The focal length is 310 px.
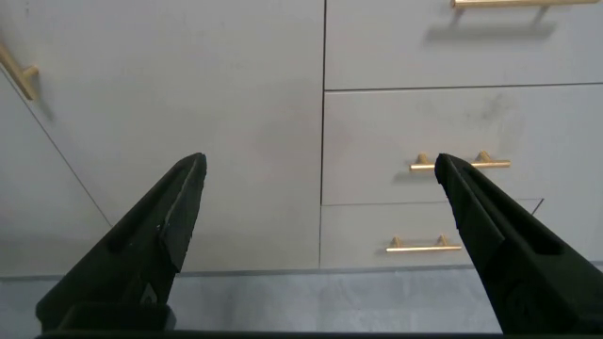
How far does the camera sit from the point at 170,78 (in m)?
0.386

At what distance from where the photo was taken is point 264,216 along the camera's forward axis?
2.012 ft

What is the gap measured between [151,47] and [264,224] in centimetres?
39.0

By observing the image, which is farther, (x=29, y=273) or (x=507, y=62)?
(x=29, y=273)

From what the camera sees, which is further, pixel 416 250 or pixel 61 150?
pixel 416 250

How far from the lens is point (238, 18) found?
0.337 metres

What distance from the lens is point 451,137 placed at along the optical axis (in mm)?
473

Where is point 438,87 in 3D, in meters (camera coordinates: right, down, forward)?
(0.183, -0.107, 0.410)

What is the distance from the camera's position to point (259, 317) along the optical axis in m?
0.713

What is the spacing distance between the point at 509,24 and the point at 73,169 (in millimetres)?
652

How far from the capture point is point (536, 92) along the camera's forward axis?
42.1cm

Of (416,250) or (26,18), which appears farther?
(416,250)

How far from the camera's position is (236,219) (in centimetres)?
62.2

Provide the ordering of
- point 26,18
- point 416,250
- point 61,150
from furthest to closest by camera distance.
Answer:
point 416,250, point 61,150, point 26,18

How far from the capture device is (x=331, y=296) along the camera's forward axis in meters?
0.742

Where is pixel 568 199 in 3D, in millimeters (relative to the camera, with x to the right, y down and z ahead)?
(509, 60, 585)

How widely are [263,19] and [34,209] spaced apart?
0.579 meters

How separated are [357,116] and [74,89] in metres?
0.374

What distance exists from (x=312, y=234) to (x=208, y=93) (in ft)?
1.256

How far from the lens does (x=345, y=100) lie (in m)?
0.419

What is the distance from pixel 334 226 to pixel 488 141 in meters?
0.321

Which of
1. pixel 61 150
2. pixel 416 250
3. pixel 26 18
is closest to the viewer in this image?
pixel 26 18

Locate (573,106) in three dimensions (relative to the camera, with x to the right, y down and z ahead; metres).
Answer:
(0.388, -0.087, 0.438)
